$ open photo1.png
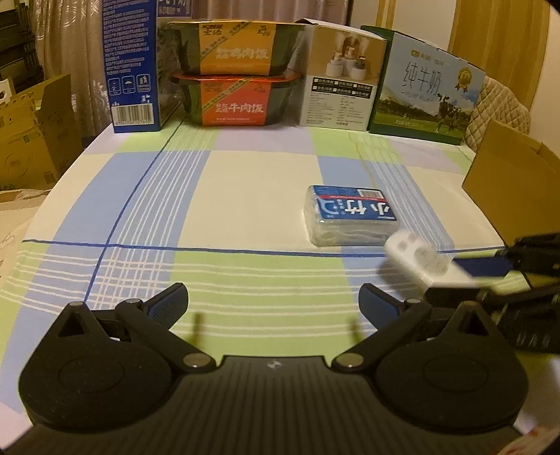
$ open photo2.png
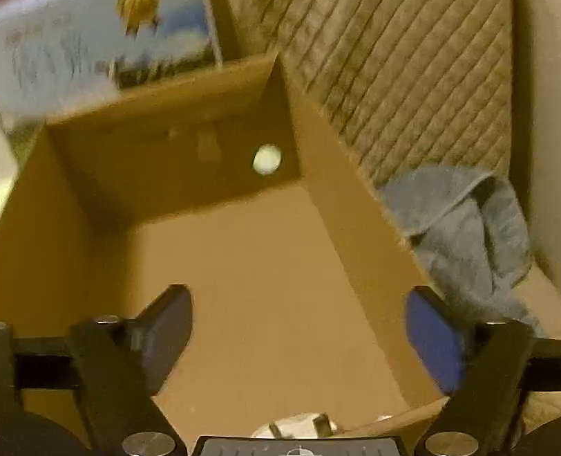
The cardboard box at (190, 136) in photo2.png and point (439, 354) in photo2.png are 35.8 centimeters apart.
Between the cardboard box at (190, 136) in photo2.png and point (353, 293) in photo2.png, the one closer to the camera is point (353, 293) in photo2.png.
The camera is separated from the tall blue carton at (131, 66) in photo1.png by 28.9 centimeters.
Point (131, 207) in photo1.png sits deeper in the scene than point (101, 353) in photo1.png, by 18.9 centimeters.
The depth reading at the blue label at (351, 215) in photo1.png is 21.7 centimeters.
